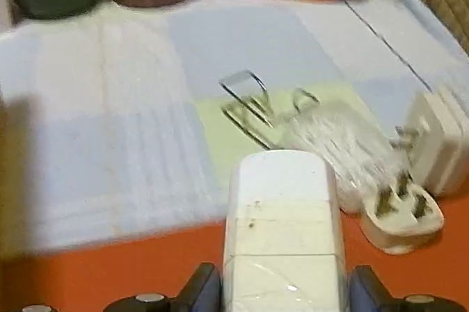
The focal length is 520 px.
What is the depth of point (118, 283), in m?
0.303
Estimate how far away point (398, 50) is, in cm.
55.0
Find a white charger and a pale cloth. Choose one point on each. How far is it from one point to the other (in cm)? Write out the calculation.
White charger: pixel (440, 139), depth ~ 35.0 cm
Pale cloth: pixel (133, 97), depth ~ 44.9 cm
Difference in the image plane ~ 24.5 cm
Depth difference = 44.9 - 35.0 = 9.9 cm
Total distance = sqrt(difference in the image plane**2 + depth difference**2) = sqrt(24.5**2 + 9.9**2) = 26.4 cm
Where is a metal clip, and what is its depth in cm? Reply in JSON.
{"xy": [248, 104], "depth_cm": 45.2}
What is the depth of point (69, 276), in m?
0.302
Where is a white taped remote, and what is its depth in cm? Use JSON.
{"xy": [283, 264], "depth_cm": 15.2}
